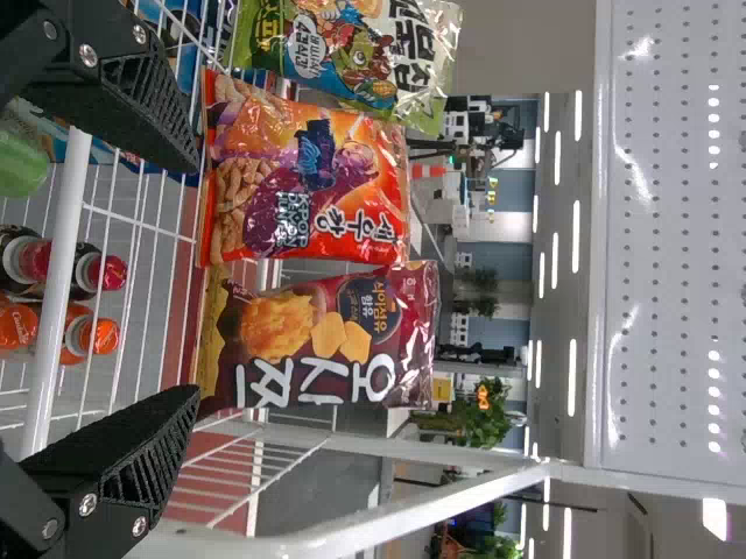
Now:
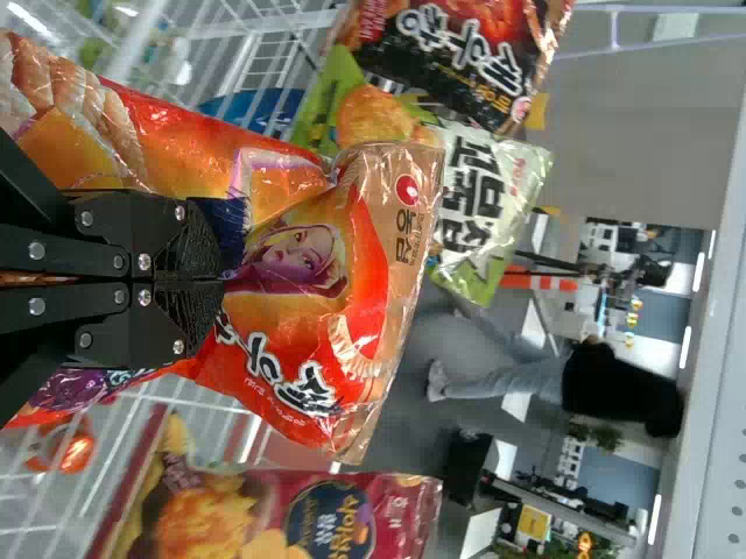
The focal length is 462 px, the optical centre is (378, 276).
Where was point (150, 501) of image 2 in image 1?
[228, 315]
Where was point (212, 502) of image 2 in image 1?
[280, 302]
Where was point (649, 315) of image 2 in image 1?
[503, 191]
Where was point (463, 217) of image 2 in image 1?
[408, 60]
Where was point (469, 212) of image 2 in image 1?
[412, 56]
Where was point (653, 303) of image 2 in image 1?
[505, 181]
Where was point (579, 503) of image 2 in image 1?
[476, 356]
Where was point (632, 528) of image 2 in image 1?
[518, 362]
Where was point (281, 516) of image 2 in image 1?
[334, 303]
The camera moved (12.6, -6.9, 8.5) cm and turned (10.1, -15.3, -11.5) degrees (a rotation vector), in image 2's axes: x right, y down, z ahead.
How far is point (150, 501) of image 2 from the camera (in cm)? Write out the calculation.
Same point in image 1: (228, 315)
Lens distortion: small
Without the rotation = (228, 315) rotated by (-10.1, 15.3, 11.5) degrees = (341, 377)
Parallax in x = 341 - 150 = 191 px
Pixels from centre = 341 - 378 = -37 px
Depth = (focal length · move right - pixels from centre · move ahead) / parallax = (462 · 12.6 - (-37) · 8.5) / 191 = (5821.2 - (-314.5)) / 191 = 6135.7 / 191 = 32.1 cm
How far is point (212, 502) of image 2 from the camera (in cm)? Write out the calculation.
Same point in image 1: (280, 302)
Lens distortion: small
Without the rotation = (280, 302) rotated by (-10.1, 15.3, 11.5) degrees = (392, 376)
Parallax in x = 392 - 212 = 180 px
Pixels from centre = 392 - 378 = 14 px
Depth = (focal length · move right - pixels from centre · move ahead) / parallax = (462 · 12.6 - 14 · 8.5) / 180 = (5821.2 - 119) / 180 = 5702.2 / 180 = 31.7 cm
